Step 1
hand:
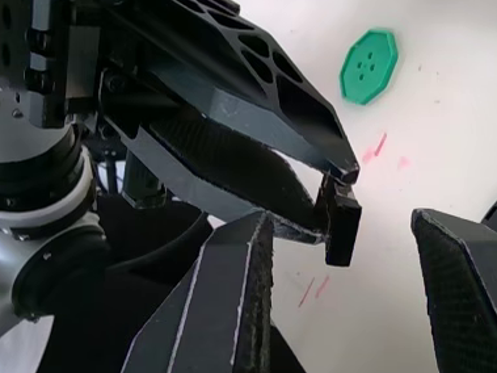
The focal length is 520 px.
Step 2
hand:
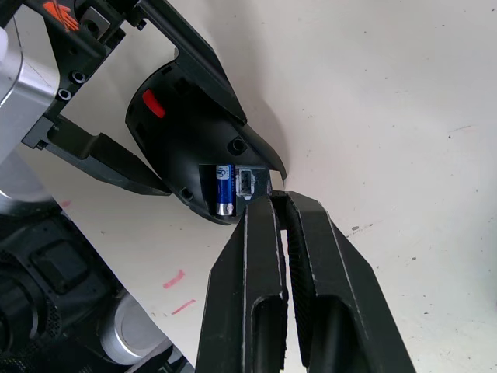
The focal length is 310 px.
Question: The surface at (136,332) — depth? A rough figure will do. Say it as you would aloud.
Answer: three hundred seventy-four millimetres

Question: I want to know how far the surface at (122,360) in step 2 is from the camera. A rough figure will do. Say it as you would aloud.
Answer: three hundred sixty-seven millimetres

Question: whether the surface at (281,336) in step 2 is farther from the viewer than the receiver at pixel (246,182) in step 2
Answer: no

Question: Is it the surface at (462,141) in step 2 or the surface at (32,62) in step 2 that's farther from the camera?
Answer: the surface at (462,141) in step 2

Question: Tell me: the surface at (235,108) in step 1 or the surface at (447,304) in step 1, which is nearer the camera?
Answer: the surface at (447,304) in step 1

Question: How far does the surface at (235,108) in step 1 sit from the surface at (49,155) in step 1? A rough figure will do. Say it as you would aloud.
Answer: one hundred eighty-four millimetres

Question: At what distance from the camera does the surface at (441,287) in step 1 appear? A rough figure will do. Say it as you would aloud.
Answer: eighty-three millimetres

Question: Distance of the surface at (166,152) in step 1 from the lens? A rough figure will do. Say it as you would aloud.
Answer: one hundred twenty-six millimetres

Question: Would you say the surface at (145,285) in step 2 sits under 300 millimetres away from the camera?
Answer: yes

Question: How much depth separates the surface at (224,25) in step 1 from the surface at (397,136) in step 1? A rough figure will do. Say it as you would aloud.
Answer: one hundred forty-six millimetres

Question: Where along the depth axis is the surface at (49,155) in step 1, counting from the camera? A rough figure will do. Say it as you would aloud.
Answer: two hundred sixty-one millimetres

